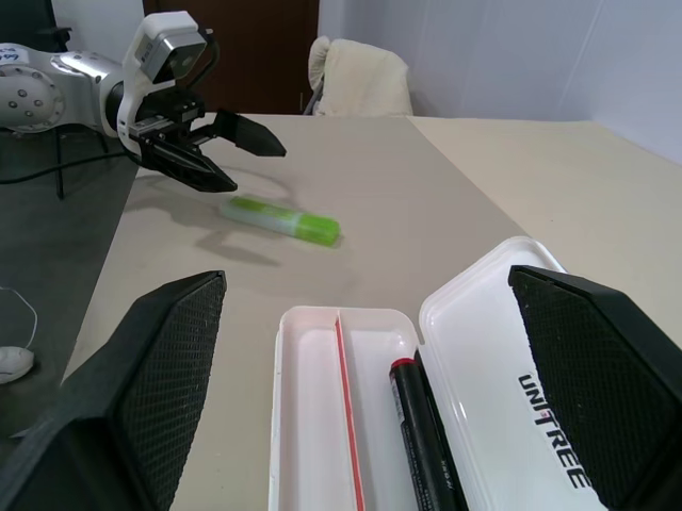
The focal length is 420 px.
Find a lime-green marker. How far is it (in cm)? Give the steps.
Position in the image: (304, 226)
Opposite edges: (222, 205), (339, 234)
Size in the image = sqrt((339 - 222)**2 + (234 - 205)**2) = 121 px
Physical size ~ 11.5 cm
Depth = focal length * physical size / size in the image = 420 * 11.5 / 121 = 39.9 cm
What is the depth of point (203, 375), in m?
0.09
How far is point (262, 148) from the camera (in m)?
0.37
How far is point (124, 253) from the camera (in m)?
0.35
